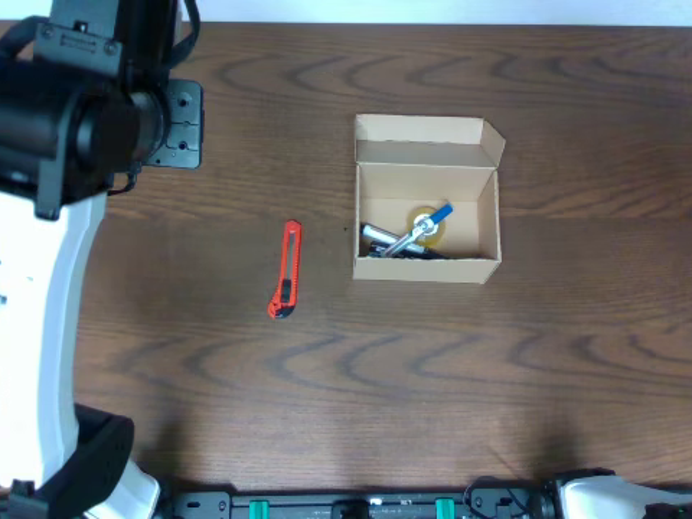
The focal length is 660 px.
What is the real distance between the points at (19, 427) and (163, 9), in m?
0.257
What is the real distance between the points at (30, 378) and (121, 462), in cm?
15.2
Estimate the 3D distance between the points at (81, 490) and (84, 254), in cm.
16.1
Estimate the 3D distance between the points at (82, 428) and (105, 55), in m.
0.253
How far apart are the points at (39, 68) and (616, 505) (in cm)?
56.0
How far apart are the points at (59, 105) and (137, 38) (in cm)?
9.1
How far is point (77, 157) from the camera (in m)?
0.326
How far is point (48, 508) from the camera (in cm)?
38.1
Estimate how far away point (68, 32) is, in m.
0.366
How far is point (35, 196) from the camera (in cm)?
32.7
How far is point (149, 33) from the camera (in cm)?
39.0
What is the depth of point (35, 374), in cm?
36.6
